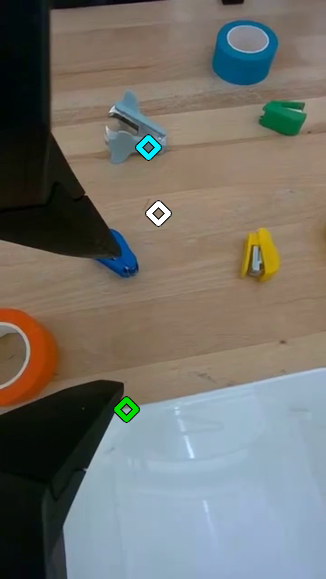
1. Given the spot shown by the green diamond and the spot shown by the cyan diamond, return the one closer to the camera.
the spot shown by the green diamond
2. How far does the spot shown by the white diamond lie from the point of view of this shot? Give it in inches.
about 9.7 inches
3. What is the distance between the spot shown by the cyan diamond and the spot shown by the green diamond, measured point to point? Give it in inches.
about 8.5 inches
